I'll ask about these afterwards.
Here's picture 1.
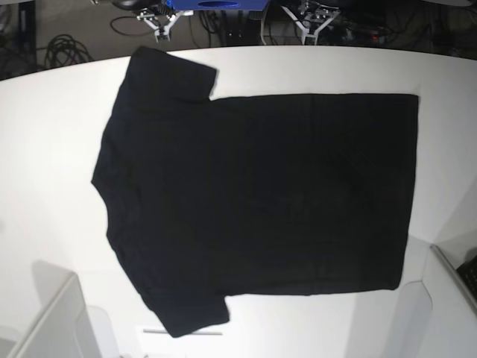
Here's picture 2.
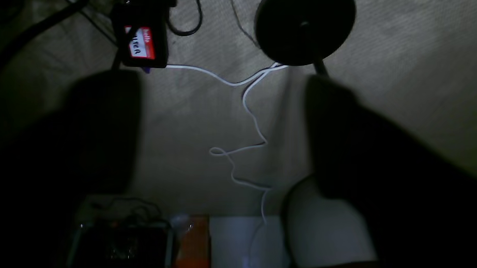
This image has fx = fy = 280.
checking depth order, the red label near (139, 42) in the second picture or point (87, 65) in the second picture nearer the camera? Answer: The red label near (139, 42) in the second picture.
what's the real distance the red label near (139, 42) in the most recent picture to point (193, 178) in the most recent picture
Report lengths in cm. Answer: 76.3 cm.
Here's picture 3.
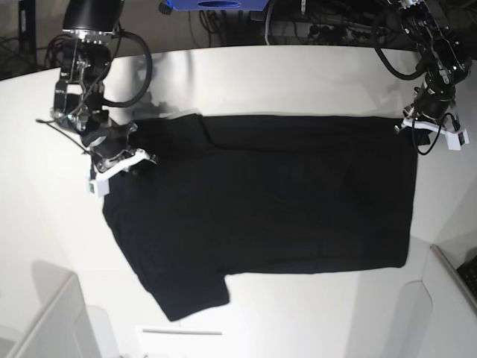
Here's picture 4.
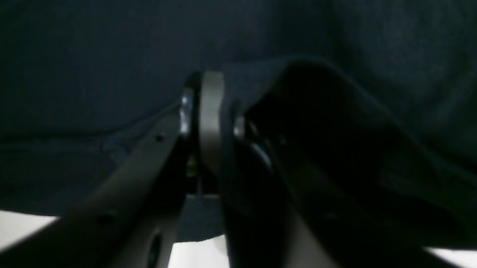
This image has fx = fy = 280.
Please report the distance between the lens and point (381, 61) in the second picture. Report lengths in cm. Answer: 76.5 cm.
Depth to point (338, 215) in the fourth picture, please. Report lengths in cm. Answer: 6.3 cm.
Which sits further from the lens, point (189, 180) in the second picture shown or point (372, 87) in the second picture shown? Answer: Point (189, 180) in the second picture shown.
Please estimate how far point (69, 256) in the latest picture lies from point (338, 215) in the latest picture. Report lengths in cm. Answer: 5.2 cm.
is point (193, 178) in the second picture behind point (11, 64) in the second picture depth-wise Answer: Yes.
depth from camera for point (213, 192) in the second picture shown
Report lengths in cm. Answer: 134.9 cm.
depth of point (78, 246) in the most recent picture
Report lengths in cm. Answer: 4.9 cm.
